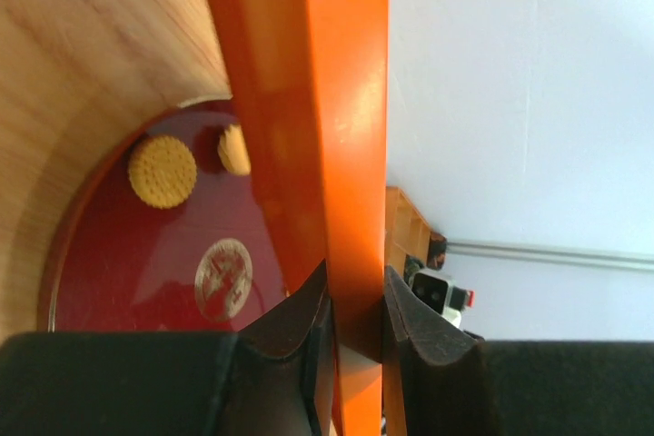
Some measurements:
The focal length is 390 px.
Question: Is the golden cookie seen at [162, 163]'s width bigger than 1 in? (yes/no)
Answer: Yes.

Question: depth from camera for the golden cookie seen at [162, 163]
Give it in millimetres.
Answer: About 258 mm.

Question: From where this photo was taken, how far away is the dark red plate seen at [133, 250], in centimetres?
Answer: About 25.4 cm.

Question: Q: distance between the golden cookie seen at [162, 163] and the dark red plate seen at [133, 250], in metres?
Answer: About 0.060 m.

